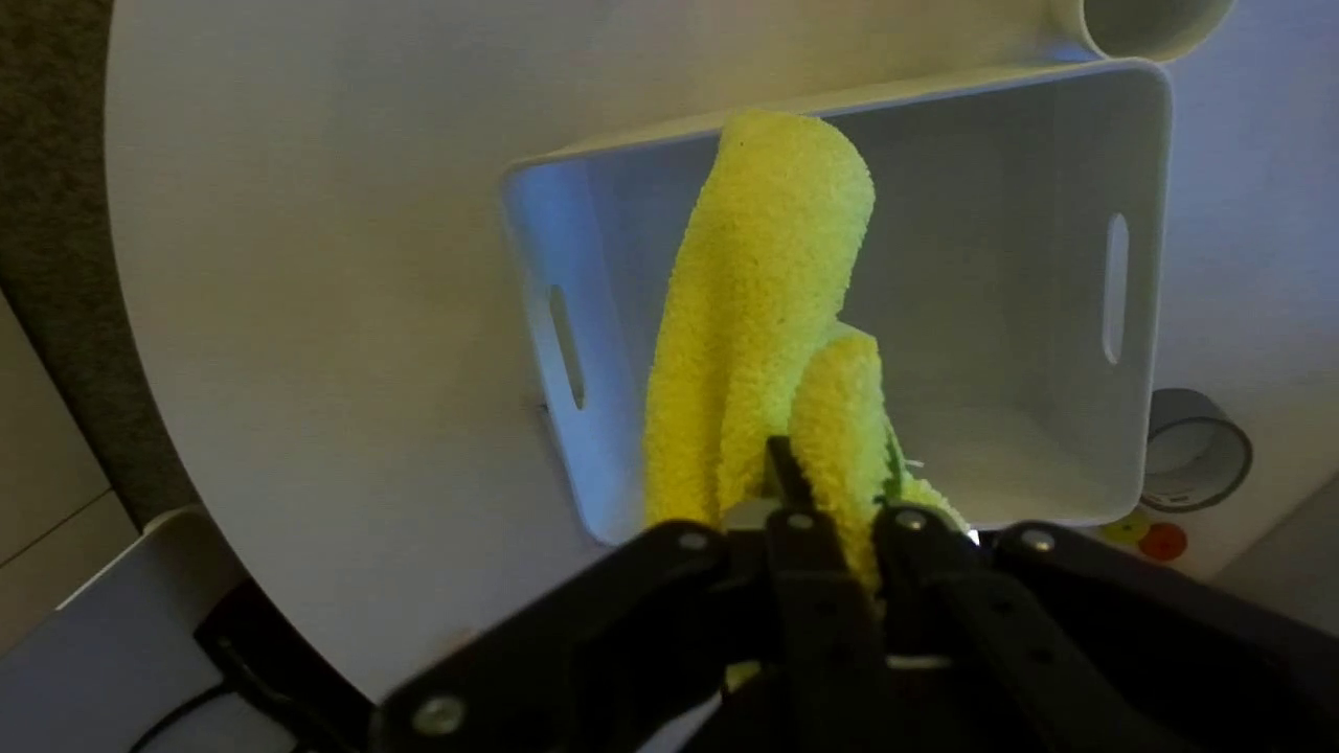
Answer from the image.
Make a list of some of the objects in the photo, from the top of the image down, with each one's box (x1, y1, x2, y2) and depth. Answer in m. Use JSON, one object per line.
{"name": "white plastic bin", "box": [503, 60, 1171, 543], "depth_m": 0.604}
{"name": "gray tape roll", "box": [1141, 389, 1253, 514], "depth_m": 0.636}
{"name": "red round object", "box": [1139, 522, 1188, 563], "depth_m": 0.685}

